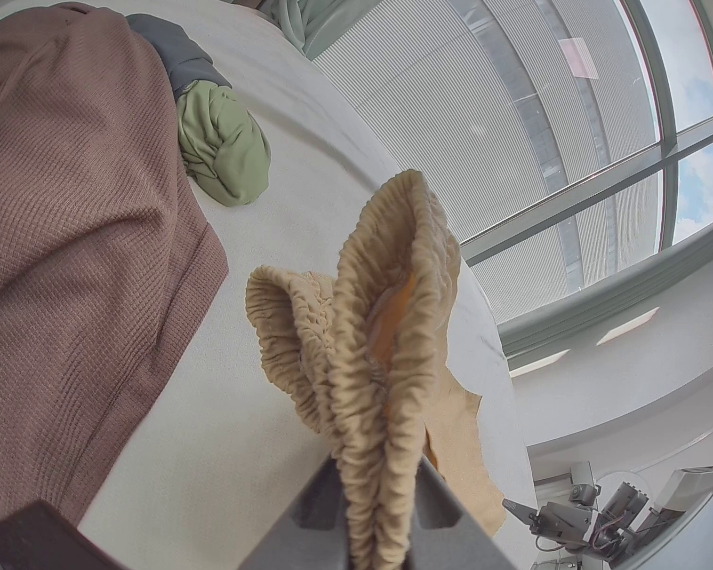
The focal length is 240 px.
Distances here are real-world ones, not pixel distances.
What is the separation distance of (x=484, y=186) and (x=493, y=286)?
669 millimetres

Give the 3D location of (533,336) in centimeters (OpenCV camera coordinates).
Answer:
(136.9, 37.5, 157.6)

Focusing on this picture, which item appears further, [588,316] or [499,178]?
[588,316]

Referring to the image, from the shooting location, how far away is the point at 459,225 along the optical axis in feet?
4.469

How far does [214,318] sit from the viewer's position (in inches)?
5.80

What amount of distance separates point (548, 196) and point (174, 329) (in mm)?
1681

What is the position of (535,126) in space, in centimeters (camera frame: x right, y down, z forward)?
(87.1, -81.9, 91.9)

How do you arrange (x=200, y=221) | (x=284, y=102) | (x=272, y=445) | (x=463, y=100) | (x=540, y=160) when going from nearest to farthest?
1. (x=272, y=445)
2. (x=200, y=221)
3. (x=284, y=102)
4. (x=463, y=100)
5. (x=540, y=160)

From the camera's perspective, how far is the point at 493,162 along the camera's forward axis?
108.9 cm

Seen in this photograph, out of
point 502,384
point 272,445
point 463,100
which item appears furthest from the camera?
point 463,100

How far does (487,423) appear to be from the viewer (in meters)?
0.447

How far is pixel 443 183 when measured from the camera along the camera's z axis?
1.203m

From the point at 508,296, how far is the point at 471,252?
1.572 feet

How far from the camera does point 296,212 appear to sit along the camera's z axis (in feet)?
0.873

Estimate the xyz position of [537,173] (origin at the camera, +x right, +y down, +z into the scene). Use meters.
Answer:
(0.977, -0.638, 1.077)

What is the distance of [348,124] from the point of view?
2.093ft

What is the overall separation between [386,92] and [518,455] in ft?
4.996

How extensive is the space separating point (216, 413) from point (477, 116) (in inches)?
53.98

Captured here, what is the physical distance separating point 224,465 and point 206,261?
126 mm

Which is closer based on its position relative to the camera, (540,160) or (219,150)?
(219,150)

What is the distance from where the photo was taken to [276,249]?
220 millimetres

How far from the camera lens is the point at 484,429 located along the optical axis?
0.421m

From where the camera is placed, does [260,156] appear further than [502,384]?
No
